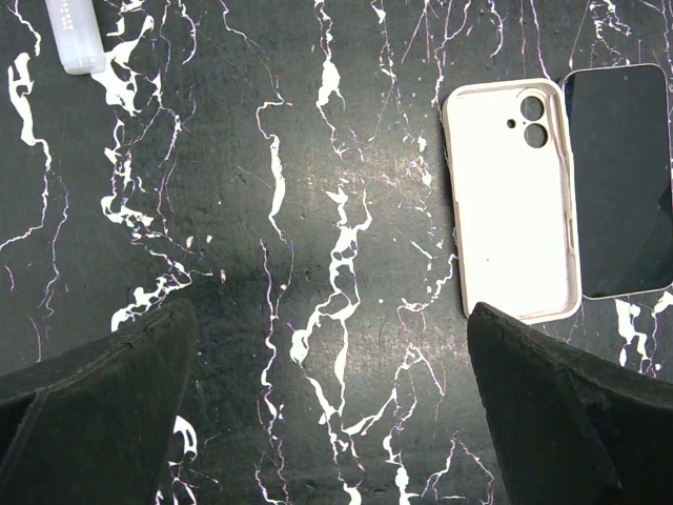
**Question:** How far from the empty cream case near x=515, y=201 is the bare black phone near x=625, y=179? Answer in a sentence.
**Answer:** The estimated distance from the empty cream case to the bare black phone is 2.8 in.

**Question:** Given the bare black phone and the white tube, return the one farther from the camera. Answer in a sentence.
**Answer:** Comparing the bare black phone with the white tube, the object at greater depth is the bare black phone.

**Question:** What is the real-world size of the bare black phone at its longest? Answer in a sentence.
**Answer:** The actual length of the bare black phone is close to 5.7 in.

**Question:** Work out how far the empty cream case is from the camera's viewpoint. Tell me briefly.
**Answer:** The empty cream case sits 11.3 in from the camera.

